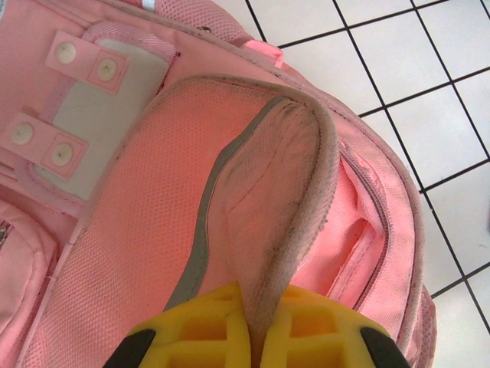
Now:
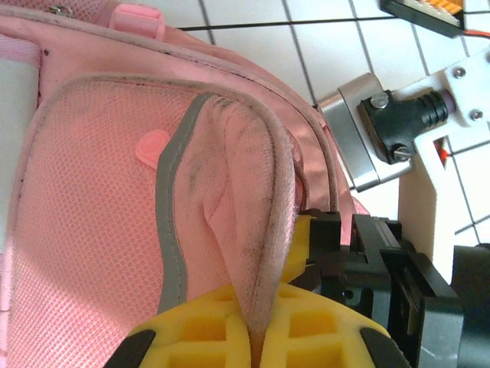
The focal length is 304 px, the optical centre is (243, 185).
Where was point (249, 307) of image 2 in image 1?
on the gripper
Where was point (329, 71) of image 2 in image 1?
[394, 68]
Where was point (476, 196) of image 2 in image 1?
out of view
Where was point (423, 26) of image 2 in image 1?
out of view
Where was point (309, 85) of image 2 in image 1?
[375, 86]
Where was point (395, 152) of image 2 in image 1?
out of view
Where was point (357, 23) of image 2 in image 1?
[417, 12]
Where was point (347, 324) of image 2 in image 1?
on the gripper
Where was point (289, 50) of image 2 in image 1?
[350, 56]
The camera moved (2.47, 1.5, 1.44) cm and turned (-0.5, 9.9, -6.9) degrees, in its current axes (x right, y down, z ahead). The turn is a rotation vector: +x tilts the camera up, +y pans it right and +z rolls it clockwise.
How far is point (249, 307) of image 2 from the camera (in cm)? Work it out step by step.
Match in image 1: it moves with the camera, so can't triangulate
Depth by eye: about 7.3 cm
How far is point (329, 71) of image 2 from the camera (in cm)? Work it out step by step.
Match in image 1: (394, 68)
Lens distortion: small
Corrected for the turn = (394, 68) rotated by (0.5, -9.9, 6.9) degrees = (345, 88)
Shift in y = 88 - 71 = 17 px
Pixels from centre = 88 - 185 = -97 px
Depth = (focal length * move down - pixels from centre * move ahead) / shift = (304 * 1.5 - (-97) * 1.44) / 17 = (456 - (-139.68)) / 17 = 595.68 / 17 = 35.0 cm
